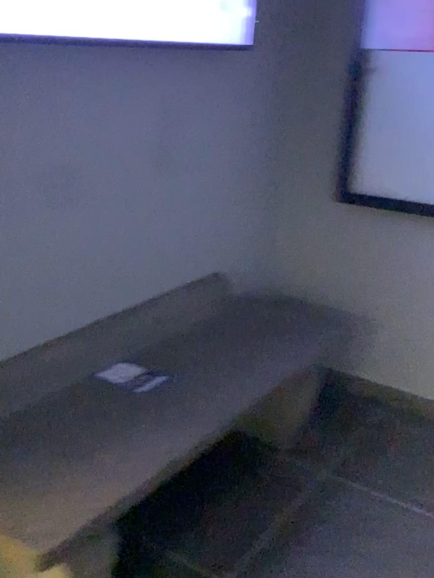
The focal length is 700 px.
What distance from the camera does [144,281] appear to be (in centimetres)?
260

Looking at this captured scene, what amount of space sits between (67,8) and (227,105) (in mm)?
1050

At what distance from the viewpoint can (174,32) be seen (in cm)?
228

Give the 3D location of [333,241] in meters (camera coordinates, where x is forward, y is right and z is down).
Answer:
(3.11, 0.51, -0.21)

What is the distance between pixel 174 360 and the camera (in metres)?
2.42

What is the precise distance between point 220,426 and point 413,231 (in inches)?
51.0

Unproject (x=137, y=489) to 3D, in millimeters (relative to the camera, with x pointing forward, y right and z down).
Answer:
(1746, -196, 495)

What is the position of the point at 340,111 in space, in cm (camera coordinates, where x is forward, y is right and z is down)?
(293, 52, -74)

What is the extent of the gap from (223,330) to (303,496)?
26.2 inches

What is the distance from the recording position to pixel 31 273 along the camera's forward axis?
2079mm

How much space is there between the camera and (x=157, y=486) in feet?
8.01

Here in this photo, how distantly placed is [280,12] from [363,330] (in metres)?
1.42

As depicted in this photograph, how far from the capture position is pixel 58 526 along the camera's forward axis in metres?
1.57

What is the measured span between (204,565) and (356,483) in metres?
0.72

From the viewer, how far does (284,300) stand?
3.25 m

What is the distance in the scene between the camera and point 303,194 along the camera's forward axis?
123 inches

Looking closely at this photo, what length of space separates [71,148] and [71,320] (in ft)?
1.83

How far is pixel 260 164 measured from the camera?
122 inches
